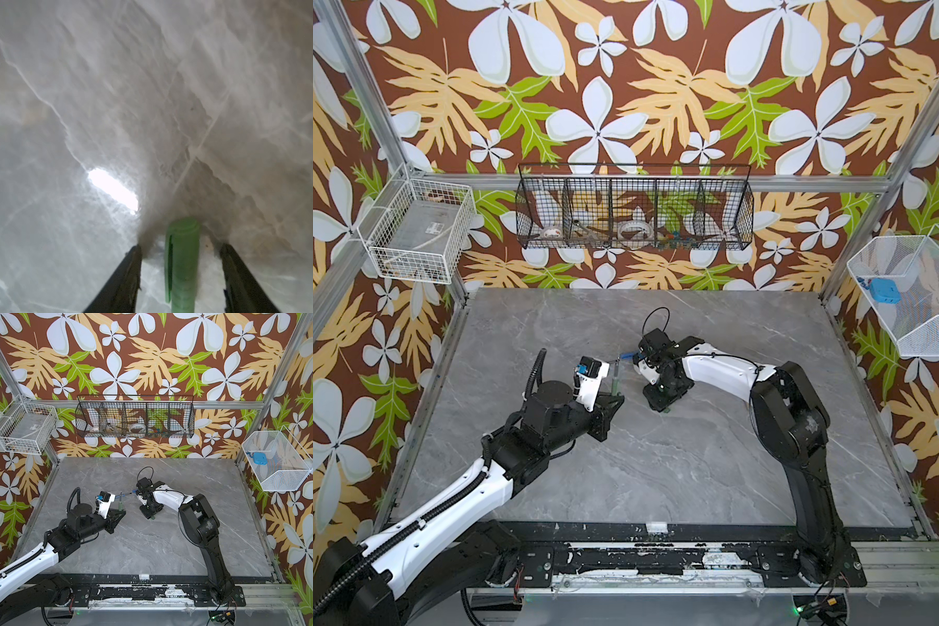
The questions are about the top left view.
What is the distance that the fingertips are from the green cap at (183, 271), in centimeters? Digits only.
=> 0.7
